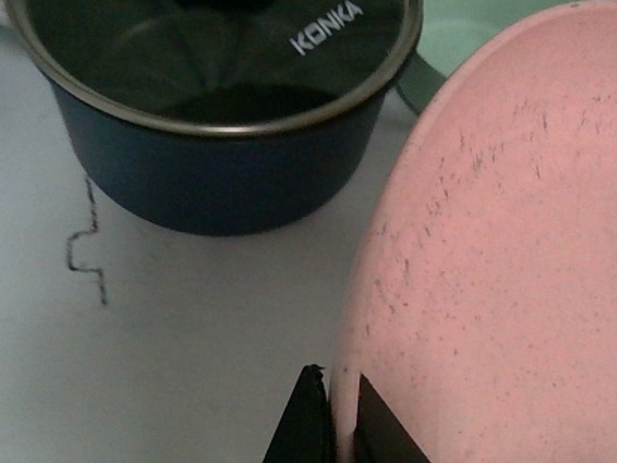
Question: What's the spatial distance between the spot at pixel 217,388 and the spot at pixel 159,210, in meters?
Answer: 0.084

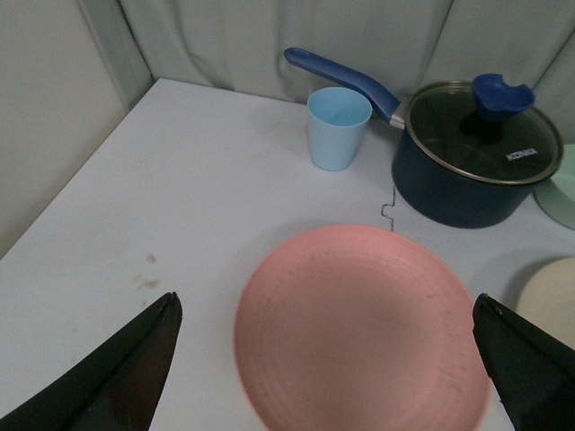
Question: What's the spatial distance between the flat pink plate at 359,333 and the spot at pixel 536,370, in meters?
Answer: 0.276

